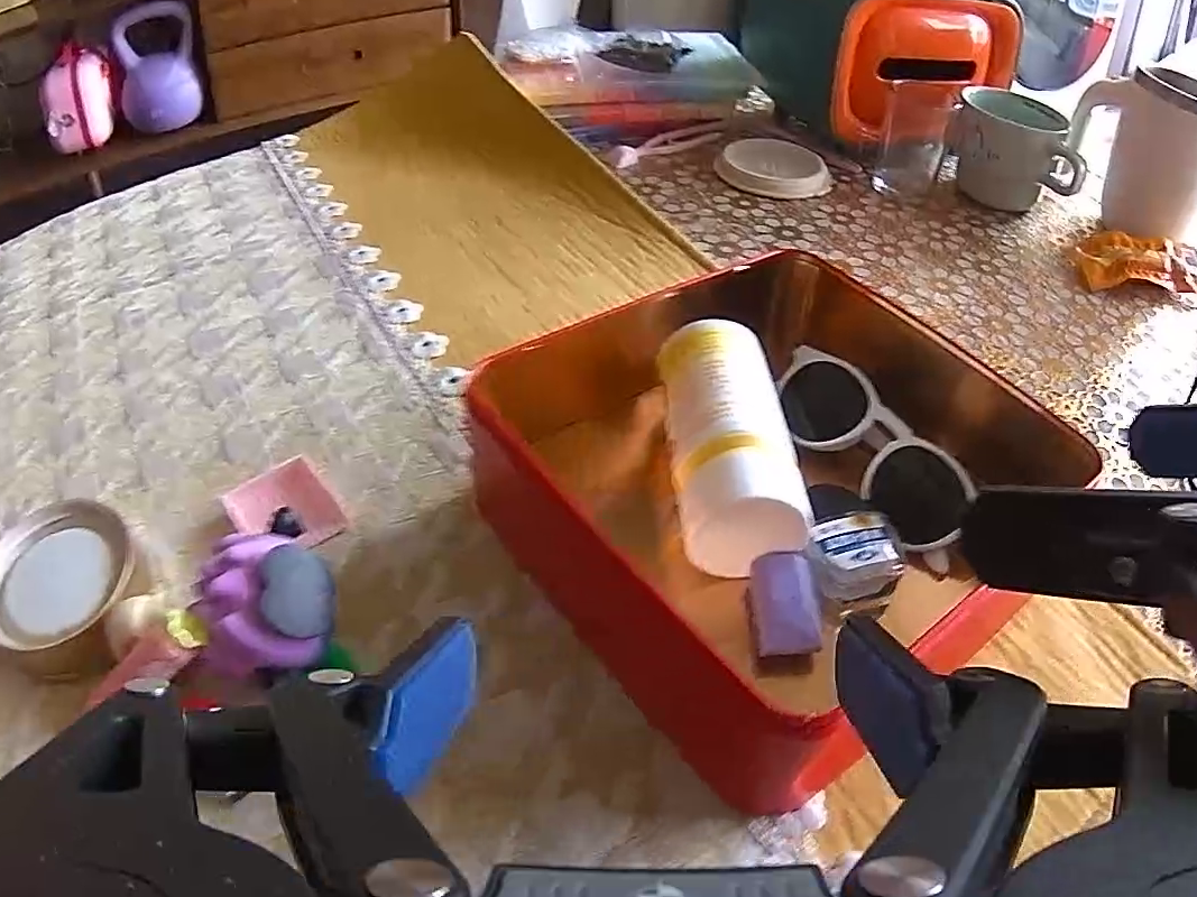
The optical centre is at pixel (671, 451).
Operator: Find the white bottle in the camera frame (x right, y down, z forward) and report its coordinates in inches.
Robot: [1.1, 0.4, 11.4]
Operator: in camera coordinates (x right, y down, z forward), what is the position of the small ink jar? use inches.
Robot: [2.8, 1.8, 11.5]
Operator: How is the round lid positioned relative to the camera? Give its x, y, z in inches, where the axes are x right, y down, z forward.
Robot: [-9.2, 2.4, 10.3]
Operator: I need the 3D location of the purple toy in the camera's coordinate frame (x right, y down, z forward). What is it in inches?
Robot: [-4.8, 2.1, 9.5]
